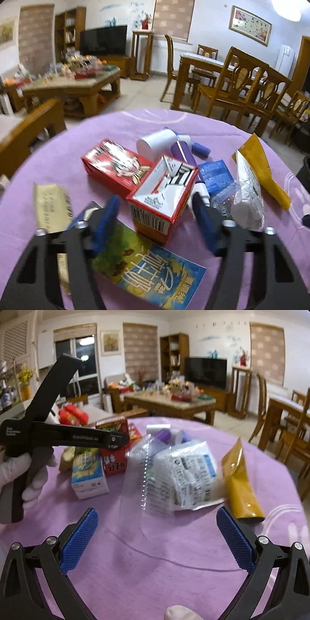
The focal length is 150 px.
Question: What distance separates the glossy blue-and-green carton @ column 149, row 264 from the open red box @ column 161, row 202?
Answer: roughly 3.1 inches

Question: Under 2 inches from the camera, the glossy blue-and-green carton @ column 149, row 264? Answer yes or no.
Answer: no

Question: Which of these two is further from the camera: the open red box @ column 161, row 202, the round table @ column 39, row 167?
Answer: the round table

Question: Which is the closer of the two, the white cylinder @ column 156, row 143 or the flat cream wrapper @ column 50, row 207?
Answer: the flat cream wrapper

